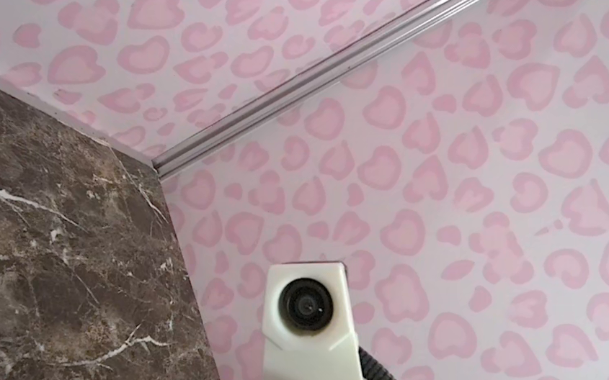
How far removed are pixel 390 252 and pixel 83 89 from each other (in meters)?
0.518

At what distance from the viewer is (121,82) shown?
27.15 inches

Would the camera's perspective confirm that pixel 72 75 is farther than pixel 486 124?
No

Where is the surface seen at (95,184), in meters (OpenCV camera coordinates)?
(-0.285, -0.005, 0.646)

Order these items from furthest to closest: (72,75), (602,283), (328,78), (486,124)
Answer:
(328,78) → (486,124) → (602,283) → (72,75)

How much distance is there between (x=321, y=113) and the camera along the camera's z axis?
2.867 feet

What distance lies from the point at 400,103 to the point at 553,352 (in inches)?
16.96

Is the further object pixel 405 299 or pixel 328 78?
pixel 328 78

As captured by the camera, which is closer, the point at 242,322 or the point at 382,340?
the point at 382,340

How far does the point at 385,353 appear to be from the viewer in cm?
76.8

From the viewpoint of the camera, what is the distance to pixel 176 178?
0.922 metres

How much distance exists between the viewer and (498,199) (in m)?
0.773

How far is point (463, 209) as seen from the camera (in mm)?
782

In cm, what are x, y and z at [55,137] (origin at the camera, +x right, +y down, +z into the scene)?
(-32.0, -6.2, 61.0)

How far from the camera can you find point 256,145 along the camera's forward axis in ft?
2.934

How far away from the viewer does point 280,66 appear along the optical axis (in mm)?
821

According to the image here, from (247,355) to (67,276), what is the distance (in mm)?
392

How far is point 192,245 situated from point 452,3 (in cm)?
58.9

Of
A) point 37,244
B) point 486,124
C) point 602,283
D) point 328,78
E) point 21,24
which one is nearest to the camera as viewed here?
point 37,244

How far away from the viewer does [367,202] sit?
824 mm

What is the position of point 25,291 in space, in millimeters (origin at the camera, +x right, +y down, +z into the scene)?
(-272, 93, 451)

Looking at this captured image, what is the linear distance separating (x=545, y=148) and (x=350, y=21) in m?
0.354

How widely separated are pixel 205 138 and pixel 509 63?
523mm
